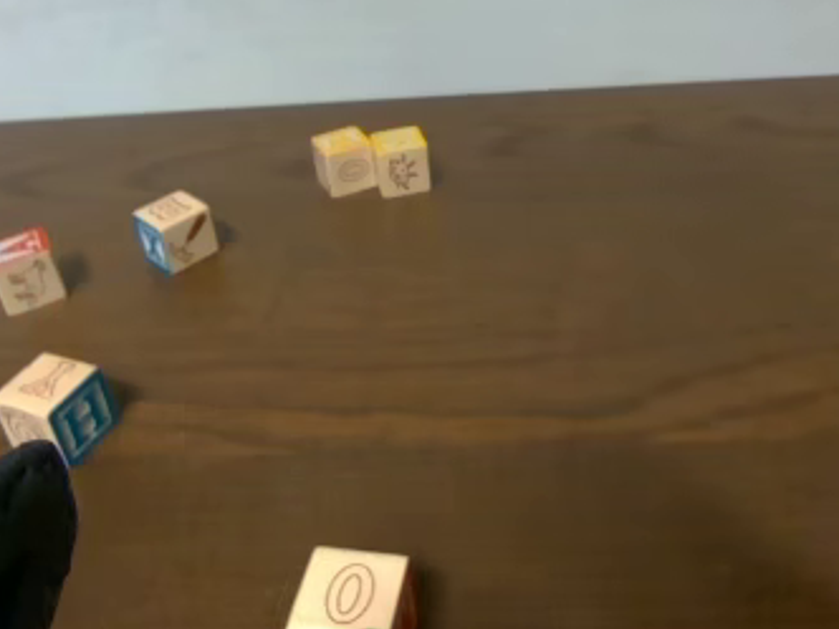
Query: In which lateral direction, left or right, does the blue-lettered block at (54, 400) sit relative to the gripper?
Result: left
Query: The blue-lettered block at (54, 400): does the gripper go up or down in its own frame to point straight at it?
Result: down
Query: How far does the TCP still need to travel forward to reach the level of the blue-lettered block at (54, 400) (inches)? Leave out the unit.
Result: 7.2
